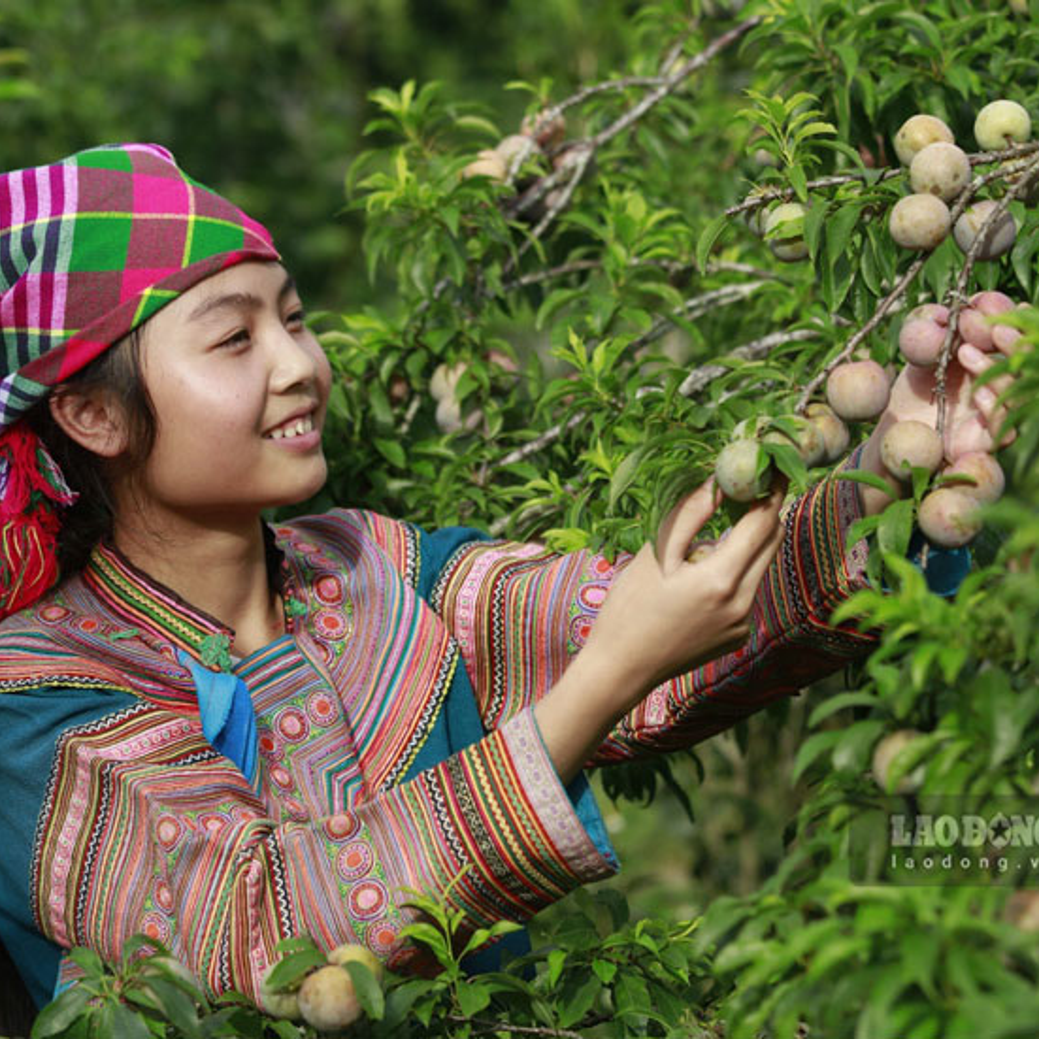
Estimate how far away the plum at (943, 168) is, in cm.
342.0
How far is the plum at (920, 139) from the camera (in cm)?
347.5
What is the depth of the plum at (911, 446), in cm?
334.3
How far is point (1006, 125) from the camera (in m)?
3.526
